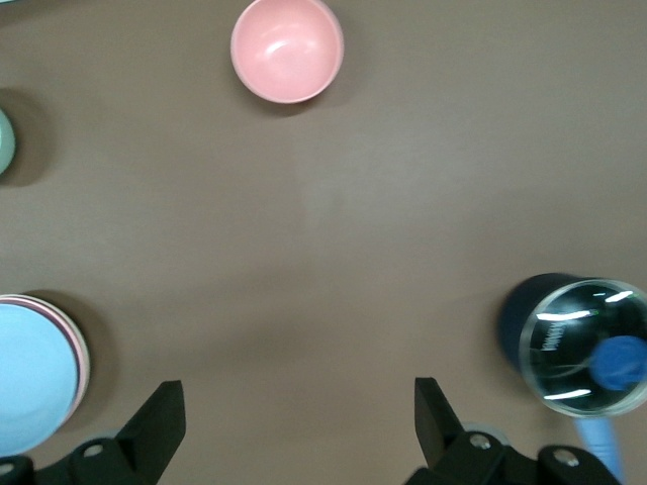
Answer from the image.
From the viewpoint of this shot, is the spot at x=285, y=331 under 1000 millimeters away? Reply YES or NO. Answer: YES
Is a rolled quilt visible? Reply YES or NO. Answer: NO
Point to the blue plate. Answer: x=31, y=374
